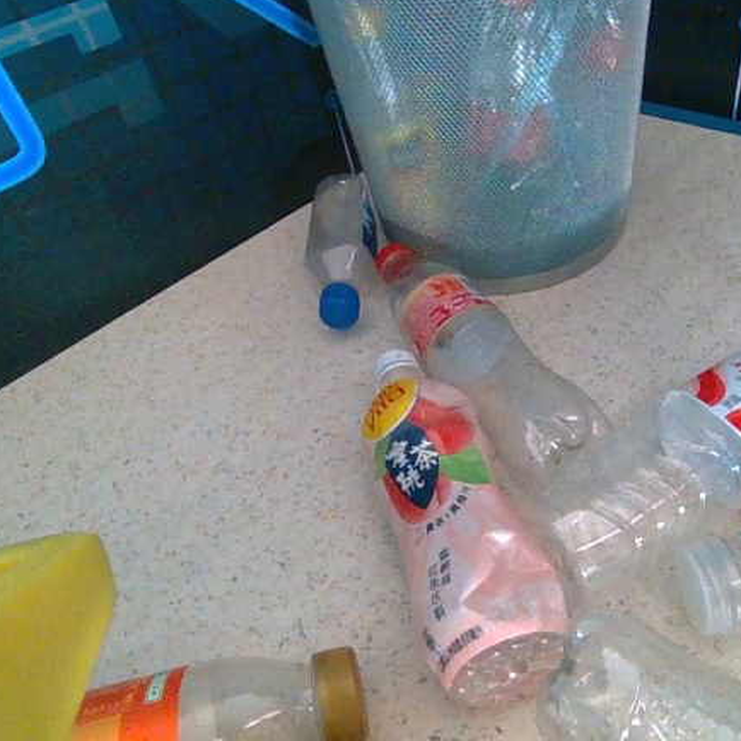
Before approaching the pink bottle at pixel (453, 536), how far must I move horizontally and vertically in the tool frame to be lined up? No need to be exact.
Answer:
Right by 0.01 metres and down by 0.15 metres.
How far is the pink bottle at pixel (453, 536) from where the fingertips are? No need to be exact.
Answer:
0.22 metres.
